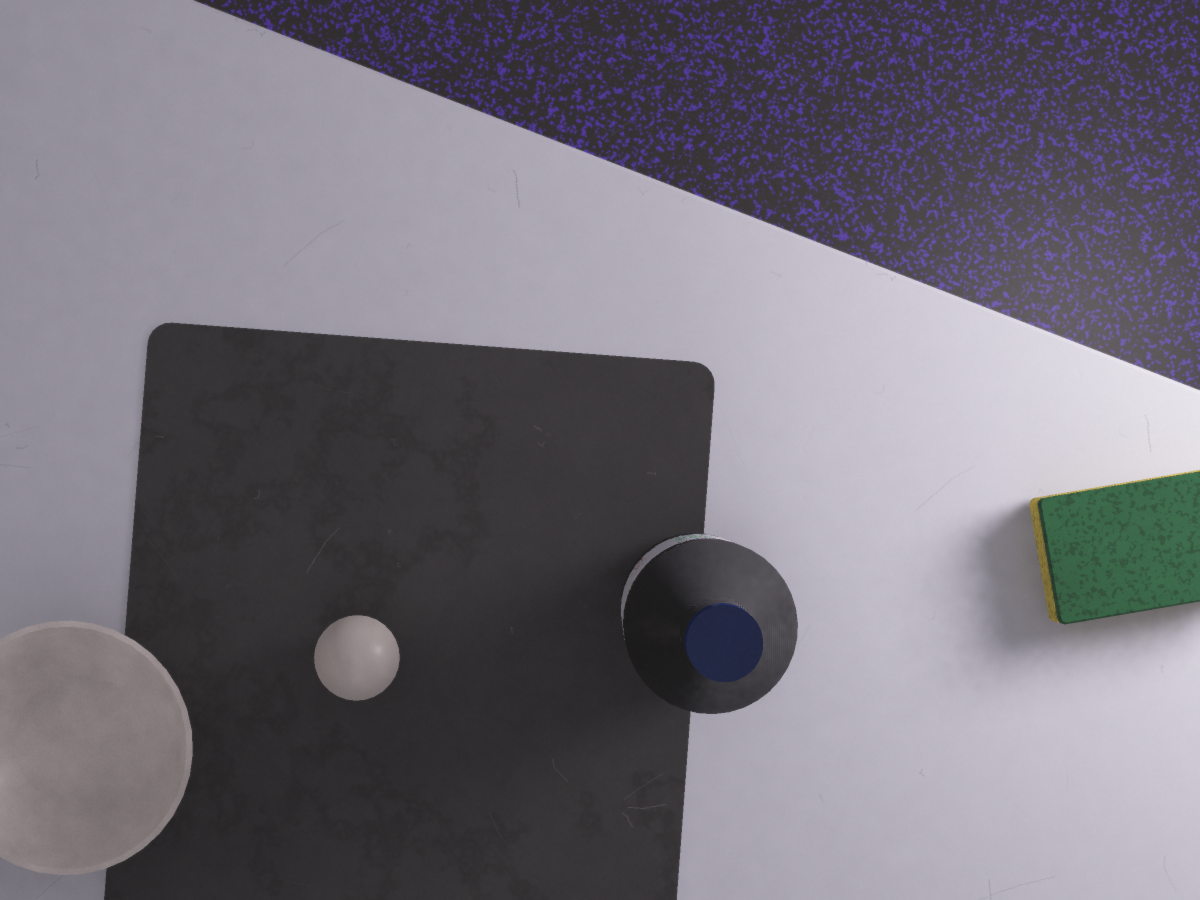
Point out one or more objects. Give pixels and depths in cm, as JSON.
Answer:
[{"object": "ball", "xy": [356, 657], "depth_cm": 118.8}]

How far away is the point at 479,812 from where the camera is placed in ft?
4.034

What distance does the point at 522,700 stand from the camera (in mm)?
1231

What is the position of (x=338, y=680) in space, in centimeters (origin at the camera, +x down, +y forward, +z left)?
(11.5, 119.2, 13.0)

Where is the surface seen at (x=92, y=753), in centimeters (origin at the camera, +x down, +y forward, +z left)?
(15.5, 122.6, 26.0)

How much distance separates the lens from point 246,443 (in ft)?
4.045

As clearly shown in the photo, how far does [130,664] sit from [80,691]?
35mm

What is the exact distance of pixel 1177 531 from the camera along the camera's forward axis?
120.2 cm

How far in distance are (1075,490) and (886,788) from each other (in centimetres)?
18.2

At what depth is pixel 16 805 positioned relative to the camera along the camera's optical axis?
3.993 feet

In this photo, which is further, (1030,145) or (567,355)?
(1030,145)

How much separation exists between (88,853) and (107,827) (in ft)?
0.059

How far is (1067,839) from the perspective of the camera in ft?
4.035

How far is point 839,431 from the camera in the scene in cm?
123.4

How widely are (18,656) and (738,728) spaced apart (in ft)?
1.205

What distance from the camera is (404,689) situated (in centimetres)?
123.1

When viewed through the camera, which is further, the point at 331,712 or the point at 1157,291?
the point at 1157,291

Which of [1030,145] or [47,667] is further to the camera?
[1030,145]
